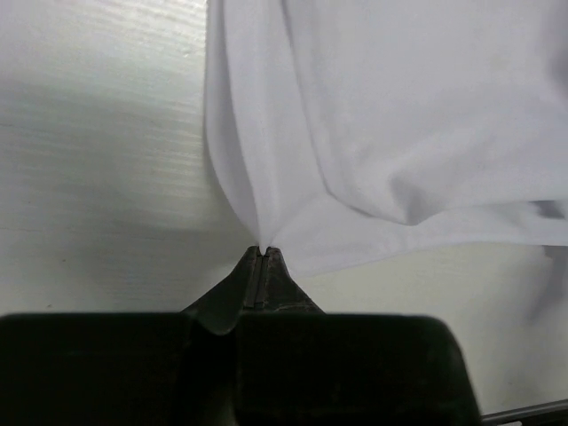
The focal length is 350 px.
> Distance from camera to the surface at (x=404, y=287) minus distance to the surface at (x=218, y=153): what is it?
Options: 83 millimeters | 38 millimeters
83 millimeters
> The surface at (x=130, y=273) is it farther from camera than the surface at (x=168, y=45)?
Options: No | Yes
Yes
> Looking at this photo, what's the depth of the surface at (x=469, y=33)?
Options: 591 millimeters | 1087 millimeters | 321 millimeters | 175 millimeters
175 millimeters
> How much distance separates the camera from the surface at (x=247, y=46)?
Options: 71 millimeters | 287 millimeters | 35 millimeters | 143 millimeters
143 millimeters
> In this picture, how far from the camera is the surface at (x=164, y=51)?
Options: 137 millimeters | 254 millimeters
137 millimeters
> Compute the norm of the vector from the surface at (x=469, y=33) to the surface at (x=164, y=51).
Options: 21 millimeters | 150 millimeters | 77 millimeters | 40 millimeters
150 millimeters
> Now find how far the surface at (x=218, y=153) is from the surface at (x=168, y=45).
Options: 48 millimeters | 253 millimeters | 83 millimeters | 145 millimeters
48 millimeters
